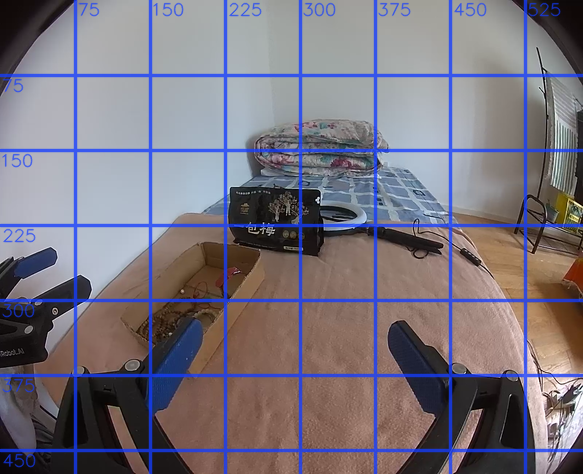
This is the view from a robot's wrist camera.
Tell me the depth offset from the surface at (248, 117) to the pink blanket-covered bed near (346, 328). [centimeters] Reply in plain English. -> I'd say -79.6 cm.
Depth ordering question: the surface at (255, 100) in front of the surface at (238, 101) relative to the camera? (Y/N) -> N.
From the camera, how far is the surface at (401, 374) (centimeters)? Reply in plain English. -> It's 25.6 cm away.
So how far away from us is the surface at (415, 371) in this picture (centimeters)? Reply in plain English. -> It's roughly 7.5 cm from the lens.
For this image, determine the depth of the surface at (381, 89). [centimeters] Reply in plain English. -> I'd say 119.9 cm.
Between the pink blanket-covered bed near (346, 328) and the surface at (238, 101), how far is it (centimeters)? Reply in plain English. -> ~120.0 cm
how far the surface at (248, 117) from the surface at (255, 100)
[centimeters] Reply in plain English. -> Looks like 17.5 cm.
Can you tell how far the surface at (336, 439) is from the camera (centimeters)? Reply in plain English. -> Maybe 19.4 cm.
